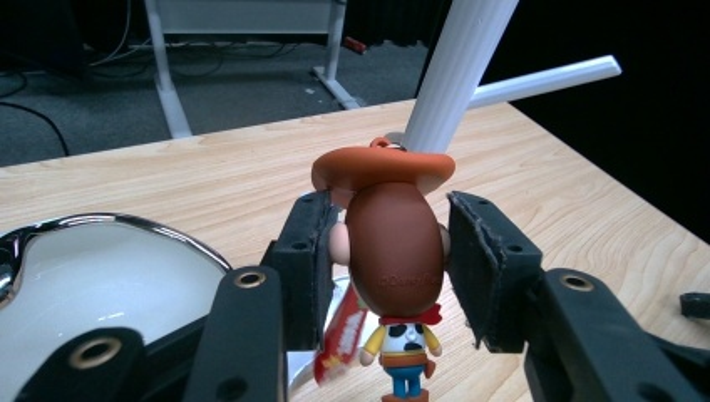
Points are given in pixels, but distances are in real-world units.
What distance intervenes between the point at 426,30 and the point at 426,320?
2.738 meters

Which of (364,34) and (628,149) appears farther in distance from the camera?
(364,34)

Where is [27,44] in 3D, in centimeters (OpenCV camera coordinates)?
(-113.6, -54.4, 125.3)

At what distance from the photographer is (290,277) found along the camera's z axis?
7.4cm

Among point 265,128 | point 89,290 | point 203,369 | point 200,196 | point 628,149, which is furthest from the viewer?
point 628,149

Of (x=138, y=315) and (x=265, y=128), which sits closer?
(x=138, y=315)

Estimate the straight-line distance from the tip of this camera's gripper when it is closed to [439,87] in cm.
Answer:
5.7

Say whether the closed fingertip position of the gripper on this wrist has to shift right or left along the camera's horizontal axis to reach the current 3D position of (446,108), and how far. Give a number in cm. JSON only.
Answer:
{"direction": "right", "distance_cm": 2.4}

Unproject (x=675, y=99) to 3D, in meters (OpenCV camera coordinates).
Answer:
(0.709, -0.225, 0.798)

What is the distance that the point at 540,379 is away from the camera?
66 mm

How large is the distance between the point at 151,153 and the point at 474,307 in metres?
0.361

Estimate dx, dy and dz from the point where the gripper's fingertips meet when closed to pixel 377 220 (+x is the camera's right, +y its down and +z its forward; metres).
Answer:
(-0.004, -0.003, -0.021)

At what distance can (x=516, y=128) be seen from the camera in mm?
533

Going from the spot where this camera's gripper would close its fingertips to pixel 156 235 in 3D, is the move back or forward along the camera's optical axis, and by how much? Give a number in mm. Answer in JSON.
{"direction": "forward", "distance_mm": 71}

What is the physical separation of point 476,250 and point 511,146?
1.508 feet

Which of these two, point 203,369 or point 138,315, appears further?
point 138,315

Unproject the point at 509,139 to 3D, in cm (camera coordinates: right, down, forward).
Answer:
(21.6, -8.6, 50.6)

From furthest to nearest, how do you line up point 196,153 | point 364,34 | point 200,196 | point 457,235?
point 364,34 → point 196,153 → point 200,196 → point 457,235

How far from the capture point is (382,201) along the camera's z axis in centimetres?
9.6

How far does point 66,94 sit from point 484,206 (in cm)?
187.5

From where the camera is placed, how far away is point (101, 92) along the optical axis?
1.510 metres

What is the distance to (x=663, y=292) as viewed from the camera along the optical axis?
0.357 m

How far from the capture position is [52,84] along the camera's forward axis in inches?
58.65

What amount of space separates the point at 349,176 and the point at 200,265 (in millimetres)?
134

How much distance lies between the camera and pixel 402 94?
6.524 feet

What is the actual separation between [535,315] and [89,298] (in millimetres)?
214

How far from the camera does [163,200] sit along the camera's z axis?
0.318 m
